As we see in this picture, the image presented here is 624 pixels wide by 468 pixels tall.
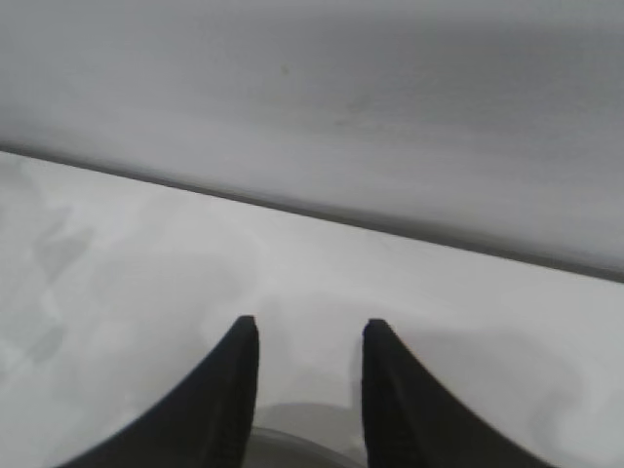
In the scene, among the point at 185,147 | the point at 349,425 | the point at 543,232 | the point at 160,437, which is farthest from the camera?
the point at 185,147

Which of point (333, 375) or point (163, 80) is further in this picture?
point (163, 80)

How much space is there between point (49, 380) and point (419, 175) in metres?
0.282

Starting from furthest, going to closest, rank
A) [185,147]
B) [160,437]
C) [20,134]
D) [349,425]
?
[20,134] > [185,147] > [349,425] > [160,437]

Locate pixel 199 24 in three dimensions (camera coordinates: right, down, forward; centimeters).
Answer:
(-6.4, -11.0, 27.9)

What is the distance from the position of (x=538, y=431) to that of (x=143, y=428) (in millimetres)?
229

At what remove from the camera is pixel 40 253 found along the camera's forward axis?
0.403 meters

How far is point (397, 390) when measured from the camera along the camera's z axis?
89 mm

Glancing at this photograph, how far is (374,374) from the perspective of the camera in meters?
0.105

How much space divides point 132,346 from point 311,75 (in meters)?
0.212

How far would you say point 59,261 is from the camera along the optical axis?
393mm

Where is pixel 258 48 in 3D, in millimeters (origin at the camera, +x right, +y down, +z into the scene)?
(-31, -96, 275)

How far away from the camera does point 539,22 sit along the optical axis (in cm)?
19.9

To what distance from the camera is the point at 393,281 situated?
31.1cm

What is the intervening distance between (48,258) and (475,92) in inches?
13.36

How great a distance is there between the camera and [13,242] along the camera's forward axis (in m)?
0.418

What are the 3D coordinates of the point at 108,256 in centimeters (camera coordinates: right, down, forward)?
(-15.6, 2.5, 38.2)

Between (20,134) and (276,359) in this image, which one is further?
(20,134)

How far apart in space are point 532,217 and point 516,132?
74mm

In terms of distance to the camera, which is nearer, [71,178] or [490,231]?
[490,231]

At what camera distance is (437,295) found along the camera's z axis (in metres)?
0.299

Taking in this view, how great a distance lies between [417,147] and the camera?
0.292 m

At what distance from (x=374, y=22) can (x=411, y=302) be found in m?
0.159
